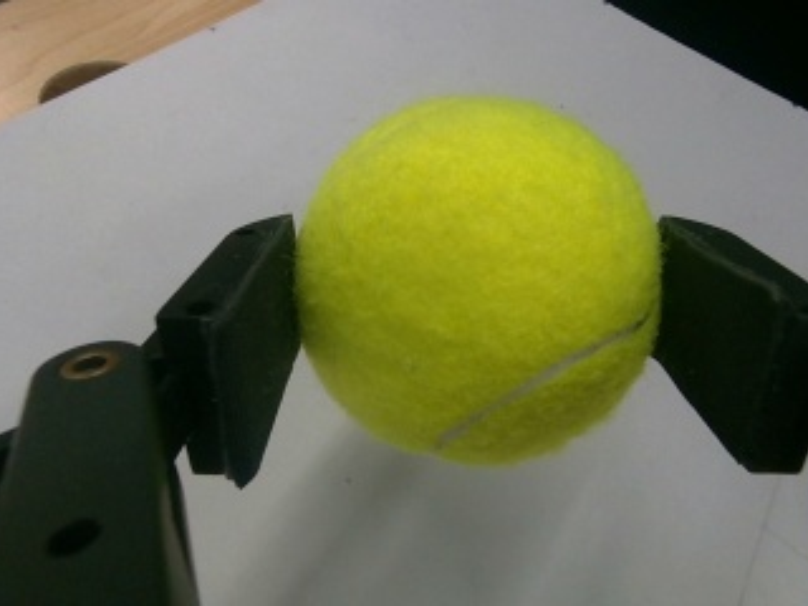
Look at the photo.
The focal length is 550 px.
Q1. Judging by the image, how wide do you think the tennis ball is?
A. 5.2 inches B. 2.6 inches
A1. B.

Q2. Depth of the tennis ball from the viewer?
A. 3.5 inches B. 2.2 inches
A2. A.

